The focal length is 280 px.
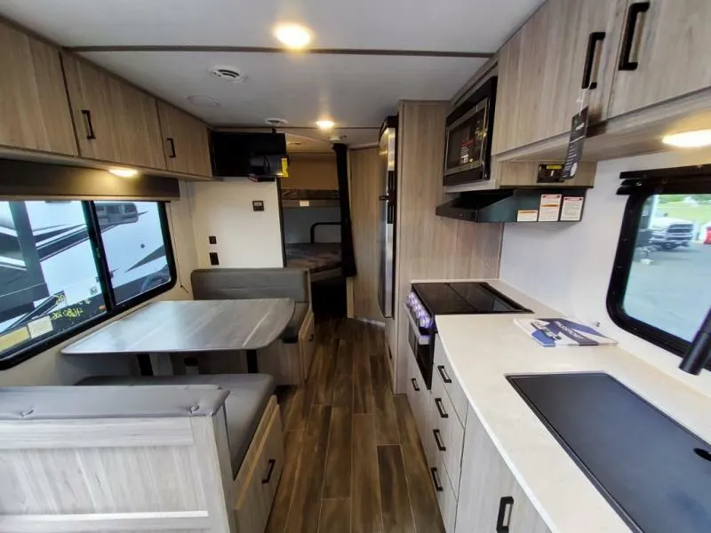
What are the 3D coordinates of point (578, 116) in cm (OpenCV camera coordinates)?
(64, -43, 80)

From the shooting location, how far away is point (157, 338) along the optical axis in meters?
1.72

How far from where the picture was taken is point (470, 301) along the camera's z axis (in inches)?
71.0

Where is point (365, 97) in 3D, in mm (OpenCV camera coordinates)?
(68, -1133, 1861)

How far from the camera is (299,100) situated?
1904 mm

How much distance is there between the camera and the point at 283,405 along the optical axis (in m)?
2.32

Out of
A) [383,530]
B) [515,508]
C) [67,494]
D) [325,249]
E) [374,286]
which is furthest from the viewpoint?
[325,249]

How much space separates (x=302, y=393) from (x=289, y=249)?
3009 millimetres

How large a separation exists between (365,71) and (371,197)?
2.09m

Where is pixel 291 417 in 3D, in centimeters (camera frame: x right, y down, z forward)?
(-51, 119, 221)

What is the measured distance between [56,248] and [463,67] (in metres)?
2.51

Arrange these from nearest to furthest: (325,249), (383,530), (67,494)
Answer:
1. (67,494)
2. (383,530)
3. (325,249)

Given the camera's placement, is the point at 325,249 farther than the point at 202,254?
Yes

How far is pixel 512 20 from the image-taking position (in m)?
1.06

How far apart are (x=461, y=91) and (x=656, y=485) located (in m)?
1.92

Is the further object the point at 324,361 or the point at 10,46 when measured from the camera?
the point at 324,361

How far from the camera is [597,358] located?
1.14 m

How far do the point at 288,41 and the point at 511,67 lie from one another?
95cm

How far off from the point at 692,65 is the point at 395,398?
2.43 metres

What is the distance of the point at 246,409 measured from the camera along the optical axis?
1.41 meters

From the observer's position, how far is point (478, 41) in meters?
1.20

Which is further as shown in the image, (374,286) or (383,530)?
(374,286)

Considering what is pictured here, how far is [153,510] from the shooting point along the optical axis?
97 centimetres
